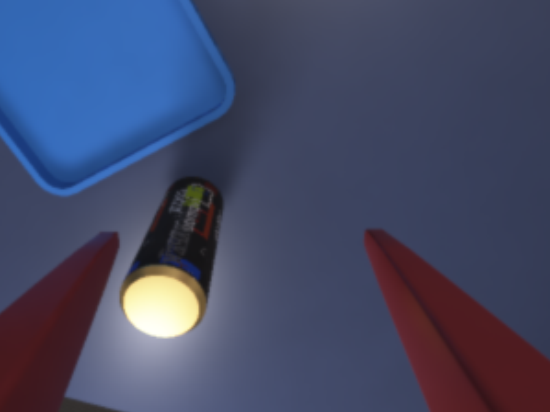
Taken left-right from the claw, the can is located 4 centimeters to the left.
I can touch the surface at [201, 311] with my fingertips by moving 2 centimeters to the left, 9 centimeters down and 6 centimeters forward.
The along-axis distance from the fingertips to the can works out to 7 centimeters.
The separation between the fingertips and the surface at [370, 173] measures 23 centimeters.
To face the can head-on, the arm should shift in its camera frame down.
